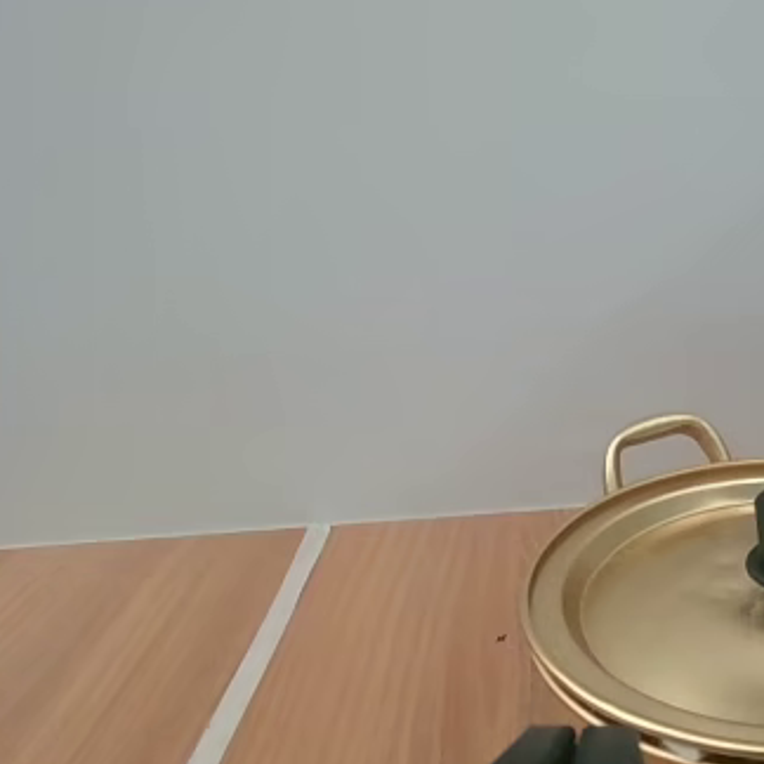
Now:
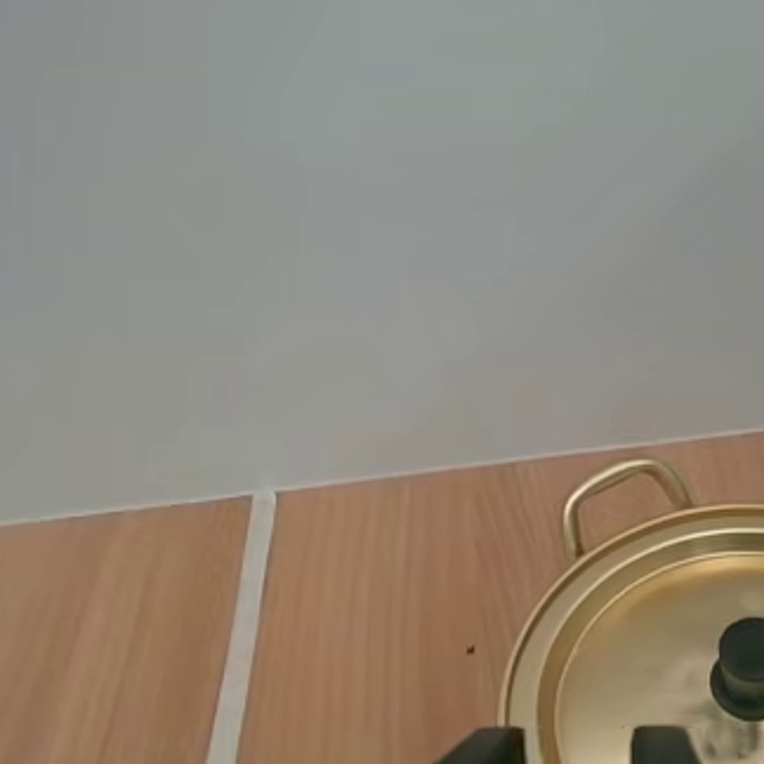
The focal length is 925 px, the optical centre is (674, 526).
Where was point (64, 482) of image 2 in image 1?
[136, 498]
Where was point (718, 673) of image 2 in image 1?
[754, 554]
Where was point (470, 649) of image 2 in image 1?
[500, 638]
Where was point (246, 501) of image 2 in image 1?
[300, 531]
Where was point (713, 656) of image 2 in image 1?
[750, 545]
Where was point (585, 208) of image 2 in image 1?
[644, 234]
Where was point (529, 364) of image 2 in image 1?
[584, 397]
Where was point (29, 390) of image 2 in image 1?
[127, 392]
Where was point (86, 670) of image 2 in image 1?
[112, 647]
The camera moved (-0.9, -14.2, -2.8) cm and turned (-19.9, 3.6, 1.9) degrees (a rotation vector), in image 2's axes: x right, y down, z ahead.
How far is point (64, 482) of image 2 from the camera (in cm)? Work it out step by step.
Match in image 1: (136, 498)
Lens distortion: too large to triangulate
Estimated depth ≈ 45.6 cm
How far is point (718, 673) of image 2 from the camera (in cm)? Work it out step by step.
Match in image 1: (754, 554)
Lens distortion: small
With the camera's turn undone = (754, 554) rotated by (19.9, -3.6, -1.9) degrees = (693, 221)
Shift in y = 221 - 673 = -452 px
Pixels from centre = 221 - 526 = -305 px
Depth = (focal length · move down - pixels from centre · move ahead) / shift = (925 · (-14.2) - (-305) · (-2.8)) / (-452) = (-13135 - 854) / (-452) = -13989 / (-452) = 30.9 cm
